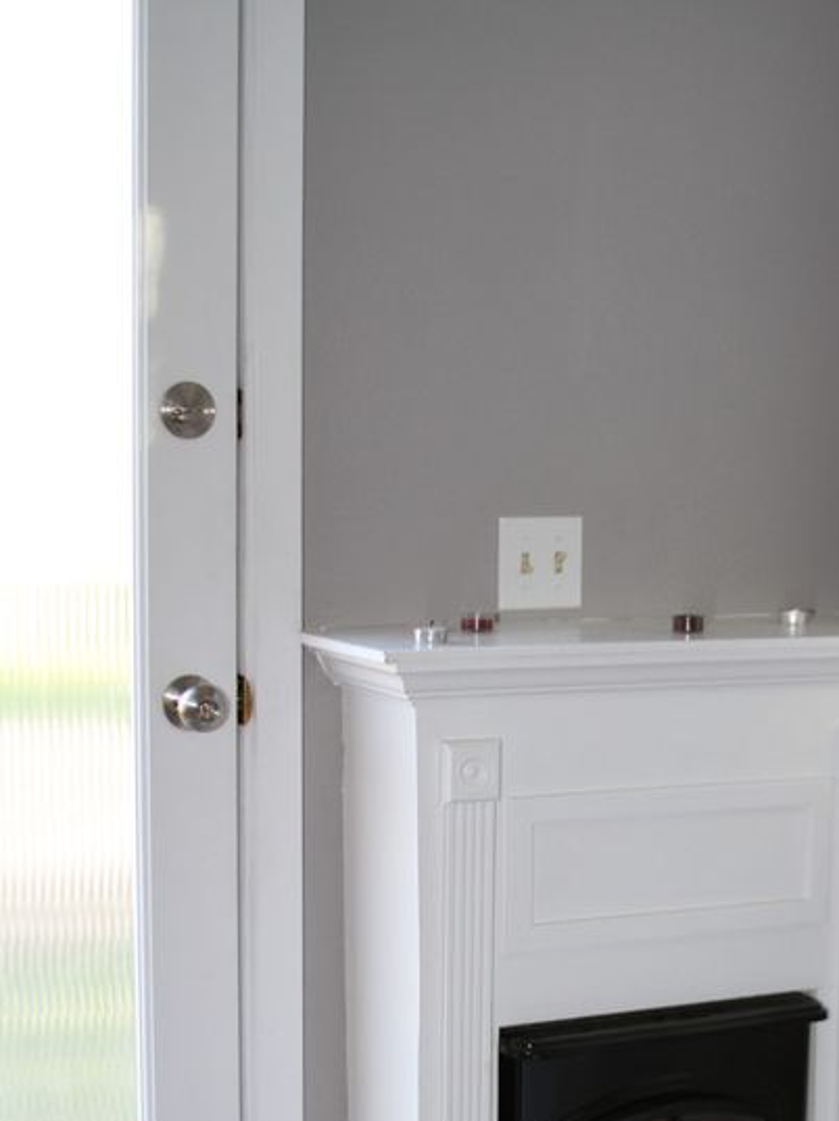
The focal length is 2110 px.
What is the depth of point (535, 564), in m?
2.613
